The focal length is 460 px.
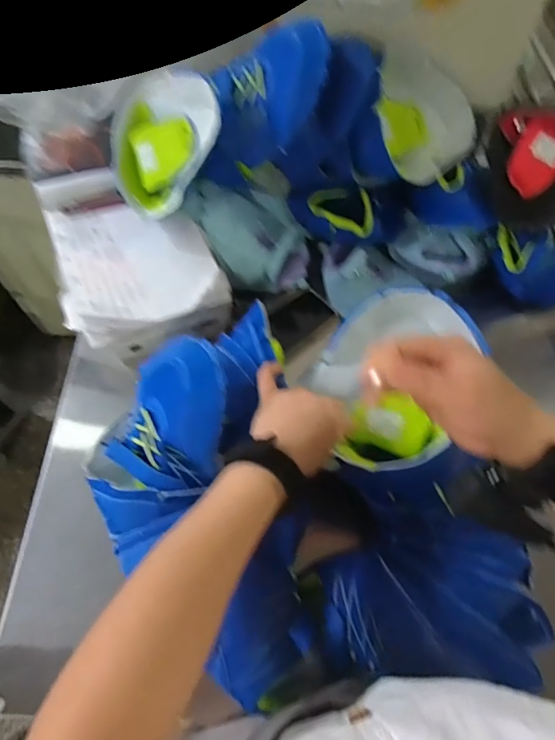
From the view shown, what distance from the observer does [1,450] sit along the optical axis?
50.12 inches

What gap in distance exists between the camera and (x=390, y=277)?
2.294 feet

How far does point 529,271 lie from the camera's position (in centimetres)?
67.7

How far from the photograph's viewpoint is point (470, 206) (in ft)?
2.080

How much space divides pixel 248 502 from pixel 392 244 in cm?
53.0

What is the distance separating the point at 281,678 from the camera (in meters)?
0.389

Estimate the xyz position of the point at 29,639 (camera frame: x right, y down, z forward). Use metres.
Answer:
(-0.286, 0.311, 0.527)

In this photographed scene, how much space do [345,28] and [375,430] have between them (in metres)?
0.548

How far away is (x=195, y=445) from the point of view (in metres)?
0.419

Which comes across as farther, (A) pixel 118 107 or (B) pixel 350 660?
(A) pixel 118 107

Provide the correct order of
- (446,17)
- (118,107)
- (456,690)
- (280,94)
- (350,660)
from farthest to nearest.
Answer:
(446,17)
(118,107)
(280,94)
(350,660)
(456,690)

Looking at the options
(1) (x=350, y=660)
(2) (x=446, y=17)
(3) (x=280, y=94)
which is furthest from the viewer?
(2) (x=446, y=17)

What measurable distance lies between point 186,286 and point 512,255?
0.483 m

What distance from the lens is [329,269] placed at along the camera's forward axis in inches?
27.13

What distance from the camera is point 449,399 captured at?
0.283 meters

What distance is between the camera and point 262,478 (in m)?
0.332

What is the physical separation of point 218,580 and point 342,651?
0.203 meters

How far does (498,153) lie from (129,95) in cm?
50.3

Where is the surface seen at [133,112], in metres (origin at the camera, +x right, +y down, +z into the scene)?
(-0.192, -0.343, 0.607)

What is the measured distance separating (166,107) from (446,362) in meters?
0.518

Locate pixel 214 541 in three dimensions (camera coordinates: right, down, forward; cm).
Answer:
(-4.0, 11.0, 29.4)

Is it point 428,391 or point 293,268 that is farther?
point 293,268

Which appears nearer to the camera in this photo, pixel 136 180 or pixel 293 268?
pixel 136 180
